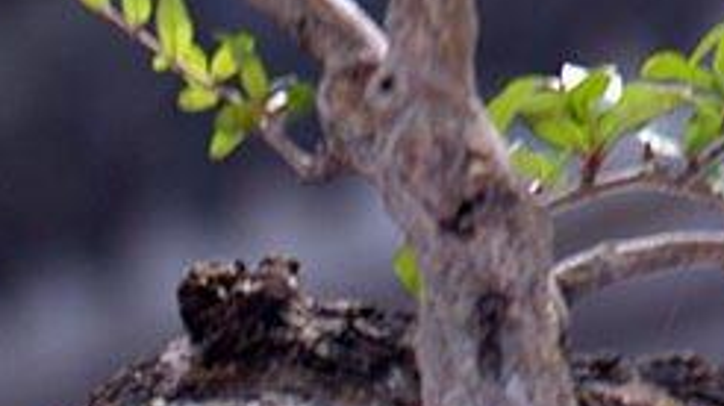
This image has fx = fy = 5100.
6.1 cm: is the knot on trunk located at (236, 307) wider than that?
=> Nope
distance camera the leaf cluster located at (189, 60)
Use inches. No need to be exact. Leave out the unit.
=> 48
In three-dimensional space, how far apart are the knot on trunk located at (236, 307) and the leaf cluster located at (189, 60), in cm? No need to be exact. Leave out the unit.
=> 12
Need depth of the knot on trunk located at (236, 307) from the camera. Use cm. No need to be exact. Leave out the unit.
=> 110
